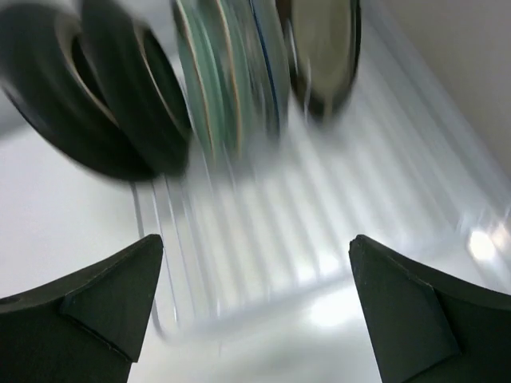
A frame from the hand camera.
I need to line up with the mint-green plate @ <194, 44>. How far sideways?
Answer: Measured sideways from the fingers, the position of the mint-green plate @ <194, 44> is 2.0 inches to the left.
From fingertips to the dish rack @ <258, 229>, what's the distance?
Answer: The distance from the fingertips to the dish rack is 9.0 inches.
